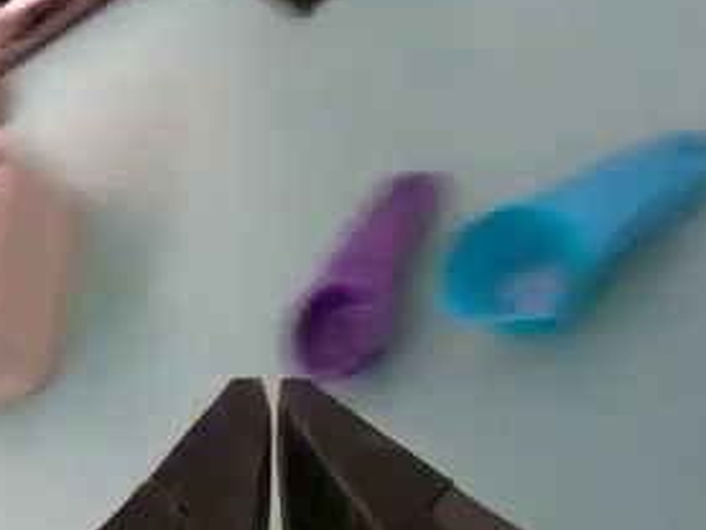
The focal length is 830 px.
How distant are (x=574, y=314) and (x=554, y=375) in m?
0.029

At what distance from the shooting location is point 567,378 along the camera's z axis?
37.8cm

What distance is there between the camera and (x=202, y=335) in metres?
0.503

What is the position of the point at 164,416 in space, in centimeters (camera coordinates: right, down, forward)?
(-11.4, 9.2, 48.9)

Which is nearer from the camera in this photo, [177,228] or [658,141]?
[658,141]

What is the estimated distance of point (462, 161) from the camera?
1.519 feet

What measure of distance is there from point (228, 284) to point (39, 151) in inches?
12.18

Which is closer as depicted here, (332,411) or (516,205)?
(332,411)

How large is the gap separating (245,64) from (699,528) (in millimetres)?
420

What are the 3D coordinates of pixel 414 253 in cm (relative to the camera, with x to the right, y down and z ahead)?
(3.0, -0.6, 44.9)

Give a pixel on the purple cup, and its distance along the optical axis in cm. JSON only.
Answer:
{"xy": [365, 281], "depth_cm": 43.0}

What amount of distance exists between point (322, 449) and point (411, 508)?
14 millimetres

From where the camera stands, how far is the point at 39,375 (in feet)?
1.847

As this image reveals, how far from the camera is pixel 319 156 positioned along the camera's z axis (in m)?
0.521

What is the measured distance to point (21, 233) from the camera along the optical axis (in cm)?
58.4

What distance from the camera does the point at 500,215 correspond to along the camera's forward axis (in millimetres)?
393

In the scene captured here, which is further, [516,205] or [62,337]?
[62,337]

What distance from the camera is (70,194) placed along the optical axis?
0.653m
